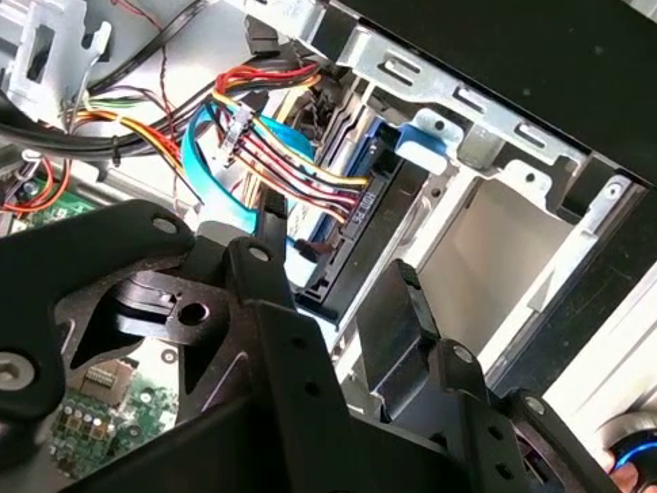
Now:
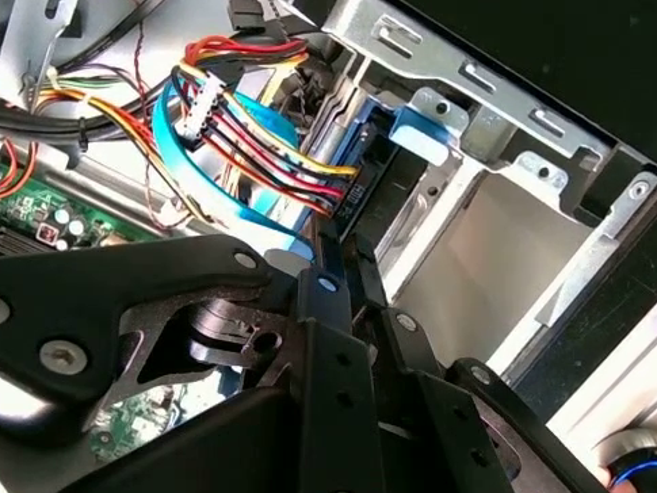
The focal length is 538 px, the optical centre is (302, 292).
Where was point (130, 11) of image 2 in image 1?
[153, 36]
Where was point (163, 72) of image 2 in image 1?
[187, 92]
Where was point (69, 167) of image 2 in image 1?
[99, 180]
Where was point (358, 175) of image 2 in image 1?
[369, 184]
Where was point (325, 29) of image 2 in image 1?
[339, 62]
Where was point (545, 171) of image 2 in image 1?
[531, 176]
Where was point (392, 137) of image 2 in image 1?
[397, 151]
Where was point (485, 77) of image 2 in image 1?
[476, 100]
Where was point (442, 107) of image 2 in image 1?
[440, 125]
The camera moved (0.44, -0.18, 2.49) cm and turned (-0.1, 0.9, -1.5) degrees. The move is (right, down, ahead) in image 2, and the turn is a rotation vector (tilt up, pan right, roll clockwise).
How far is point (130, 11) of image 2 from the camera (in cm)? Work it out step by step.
Same point in image 1: (153, 36)
Lens distortion: small
With the camera's turn undone = (153, 36) rotated by (0.1, -0.9, 1.5) degrees = (151, 30)
Disparity in x = 151 − 130 = 21 px
Pixels from centre = 151 − 302 = -151 px
Depth = (focal length × move right − pixels from centre × move ahead) / disparity = (538 × 0.44 − (-151) × 2.49) / 21 = (236.72 − (-375.99)) / 21 = 612.71 / 21 = 29.2 cm
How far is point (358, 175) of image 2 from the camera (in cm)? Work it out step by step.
Same point in image 1: (369, 184)
Lens distortion: small
With the camera's turn undone = (369, 184) rotated by (0.1, -0.9, 1.5) degrees = (363, 185)
Disparity in y = 185 − 175 = 10 px
Pixels from centre = 185 − 292 = -107 px
Depth = (focal length × move down − pixels from centre × move ahead) / disparity = (538 × (-0.18) − (-107) × 2.49) / 10 = (-96.84 − (-266.43)) / 10 = 169.59 / 10 = 17.0 cm
